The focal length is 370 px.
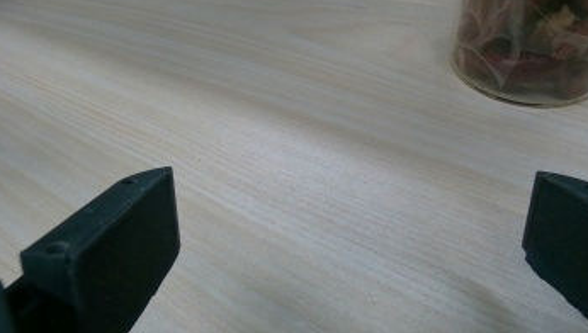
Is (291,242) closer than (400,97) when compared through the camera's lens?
Yes

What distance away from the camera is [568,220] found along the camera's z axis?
7.3 cm

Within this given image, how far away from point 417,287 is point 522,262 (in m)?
0.033

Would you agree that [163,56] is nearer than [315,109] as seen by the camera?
No

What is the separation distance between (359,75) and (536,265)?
11.4 cm

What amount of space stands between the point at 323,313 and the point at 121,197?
0.069 meters

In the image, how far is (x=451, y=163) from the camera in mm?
135

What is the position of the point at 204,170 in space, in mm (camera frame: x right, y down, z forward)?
(-36, 2, 154)

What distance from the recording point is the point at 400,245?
12.0 cm

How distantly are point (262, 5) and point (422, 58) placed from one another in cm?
10.7

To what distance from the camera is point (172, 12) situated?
239 mm

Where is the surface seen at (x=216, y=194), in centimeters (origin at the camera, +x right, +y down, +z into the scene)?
(-3.0, 1.1, 14.5)

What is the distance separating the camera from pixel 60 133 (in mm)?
184

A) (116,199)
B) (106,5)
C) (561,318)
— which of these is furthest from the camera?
(106,5)

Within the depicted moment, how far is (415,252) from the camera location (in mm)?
117

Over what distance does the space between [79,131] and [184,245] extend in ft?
0.302

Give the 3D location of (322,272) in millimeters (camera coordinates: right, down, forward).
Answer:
(9, 34, 119)

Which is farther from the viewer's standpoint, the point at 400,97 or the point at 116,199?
the point at 400,97

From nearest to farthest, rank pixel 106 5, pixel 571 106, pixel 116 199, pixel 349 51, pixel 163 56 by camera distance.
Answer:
pixel 116 199 → pixel 571 106 → pixel 349 51 → pixel 163 56 → pixel 106 5

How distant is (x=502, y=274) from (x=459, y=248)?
14 millimetres

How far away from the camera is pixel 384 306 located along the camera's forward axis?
109 mm

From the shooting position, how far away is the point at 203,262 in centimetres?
12.9

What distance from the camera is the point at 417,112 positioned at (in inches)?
6.01
